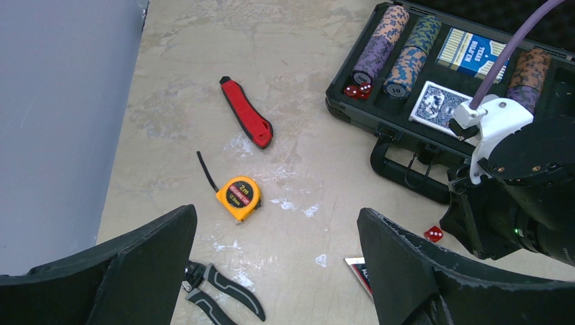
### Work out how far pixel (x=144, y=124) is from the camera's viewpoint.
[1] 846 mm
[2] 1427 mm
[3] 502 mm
3

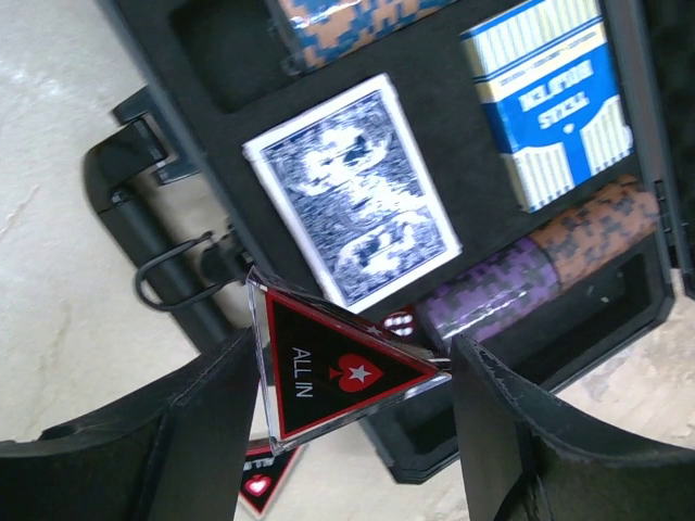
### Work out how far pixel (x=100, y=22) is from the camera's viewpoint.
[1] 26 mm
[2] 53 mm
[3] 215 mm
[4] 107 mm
3

